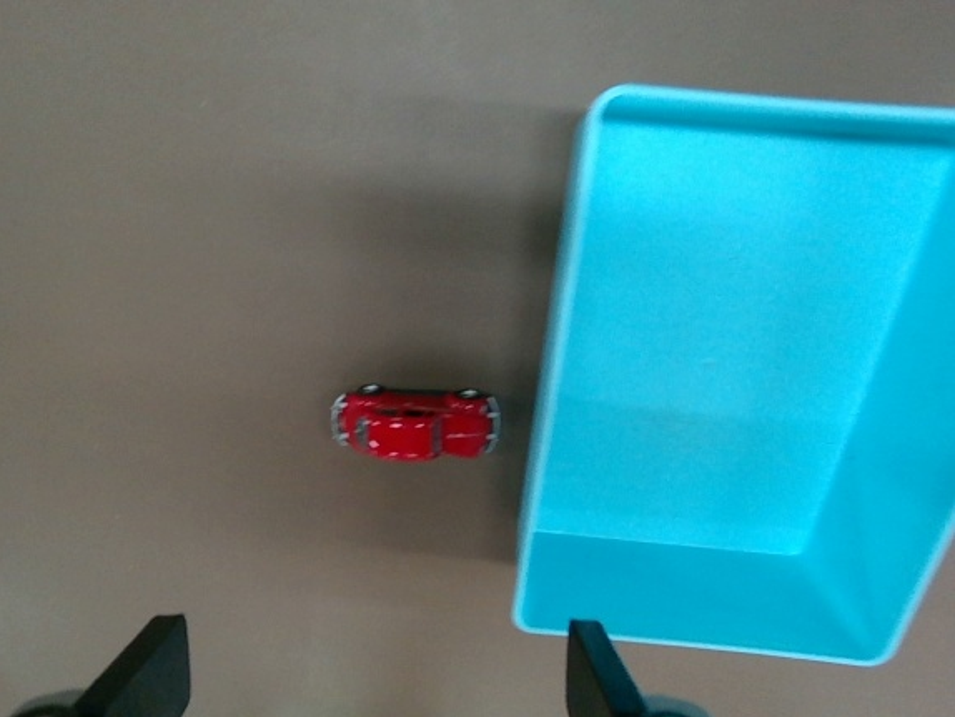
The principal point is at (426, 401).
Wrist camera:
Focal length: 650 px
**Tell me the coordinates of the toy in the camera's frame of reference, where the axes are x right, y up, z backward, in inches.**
[-0.3, -0.6, -16.7]

